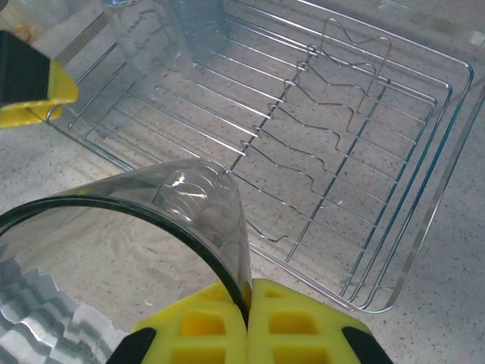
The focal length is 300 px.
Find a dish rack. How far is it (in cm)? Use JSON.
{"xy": [329, 111], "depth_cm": 40.4}
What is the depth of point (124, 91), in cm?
44.1
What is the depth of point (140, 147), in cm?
40.2
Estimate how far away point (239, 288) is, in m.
0.076
